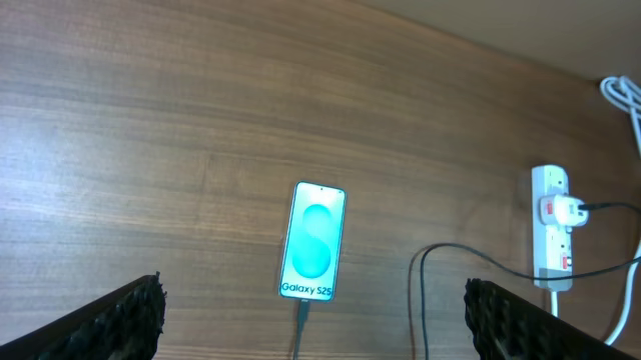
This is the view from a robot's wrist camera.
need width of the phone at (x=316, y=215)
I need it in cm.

7.2 centimetres

